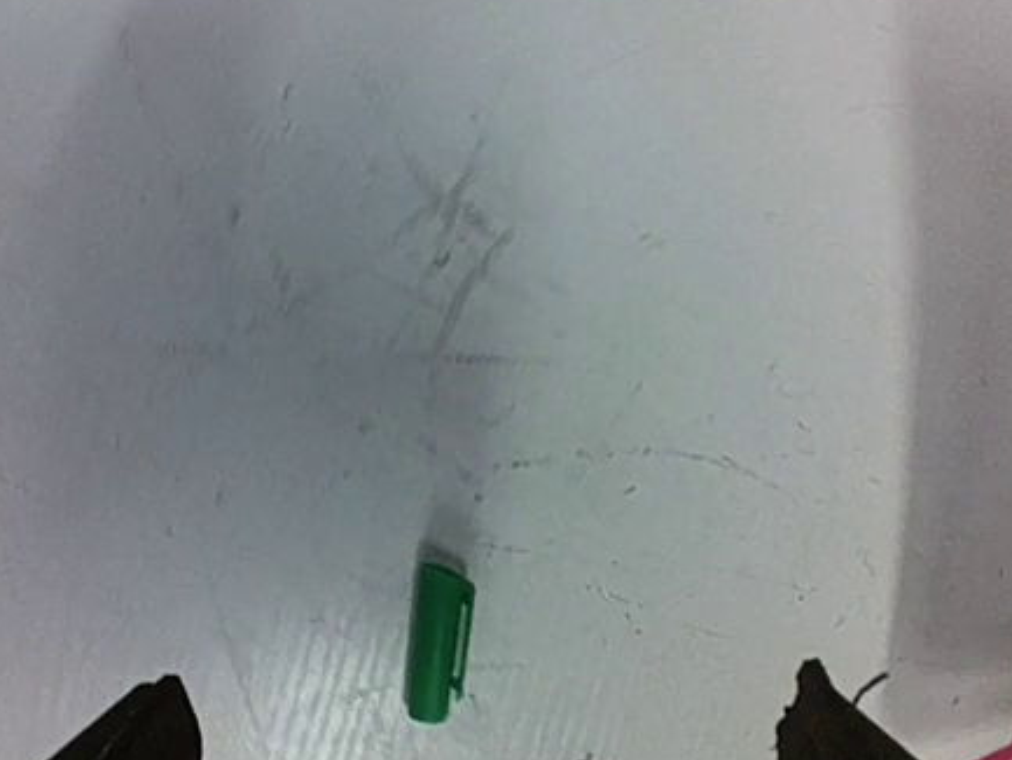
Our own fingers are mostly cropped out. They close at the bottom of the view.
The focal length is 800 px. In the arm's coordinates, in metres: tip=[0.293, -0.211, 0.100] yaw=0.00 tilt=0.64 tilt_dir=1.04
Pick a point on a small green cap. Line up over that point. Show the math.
Small green cap: at (442, 595)
Going straight down, the gripper lands at: (345, 565)
Offset right in the image ≈ 0.024 m
Offset up in the image ≈ -0.008 m
Image right, in the arm's axes = (cos(yaw), sin(yaw)) = (cos(0.00), sin(0.00)) = (1.000, 0.000)
Image up, in the arm's axes = (-sin(yaw), cos(yaw)) = (0.000, 1.000)
Move = offset right * image right + offset up * image up = 0.024 * (1.000, 0.000) + (-0.008) * (0.000, 1.000) = (0.024, -0.008) m
Goal = tip + move = (0.293, -0.211) + (0.024, -0.008) = (0.317, -0.219) m
Length of the move = sqrt(0.024^2 + (-0.008)^2) = 0.025 m
Lined up before moving (within 0.02 m)? 0.025 >= 0.02, so no
